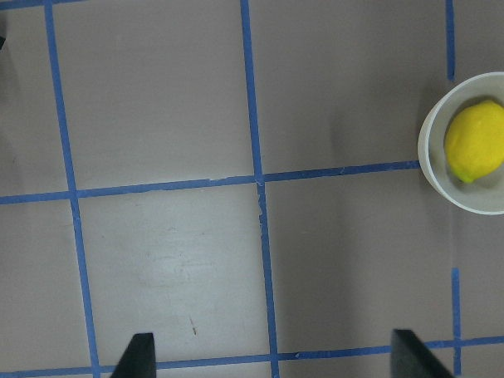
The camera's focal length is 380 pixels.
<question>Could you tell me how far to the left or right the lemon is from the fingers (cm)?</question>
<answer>24.3 centimeters right</answer>
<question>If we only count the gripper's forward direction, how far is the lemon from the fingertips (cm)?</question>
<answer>27.6 centimeters</answer>
